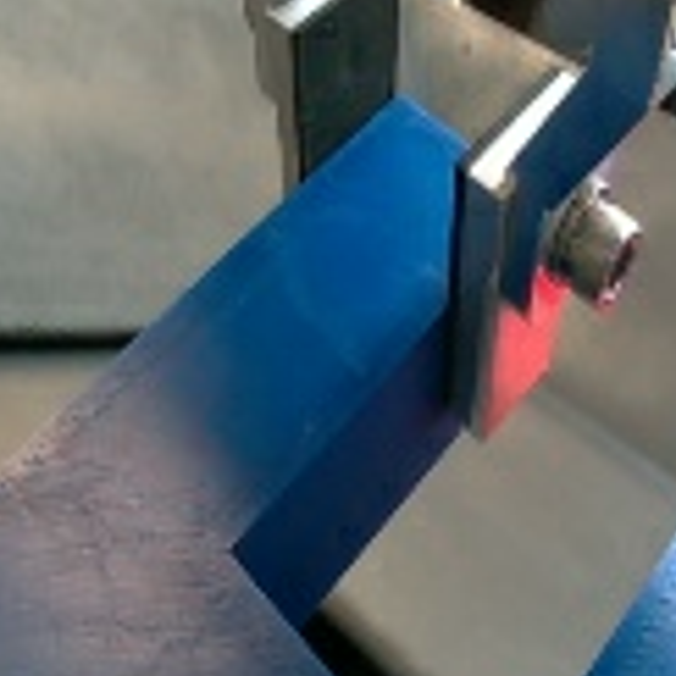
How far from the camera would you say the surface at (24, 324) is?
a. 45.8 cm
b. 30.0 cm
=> b
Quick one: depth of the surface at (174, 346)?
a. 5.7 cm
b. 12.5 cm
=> b
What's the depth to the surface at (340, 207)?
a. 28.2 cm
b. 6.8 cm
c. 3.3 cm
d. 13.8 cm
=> d
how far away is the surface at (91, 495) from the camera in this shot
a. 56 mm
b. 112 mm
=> b
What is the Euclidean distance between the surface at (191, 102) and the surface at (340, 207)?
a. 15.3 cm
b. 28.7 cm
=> b
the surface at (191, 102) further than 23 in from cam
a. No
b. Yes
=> a
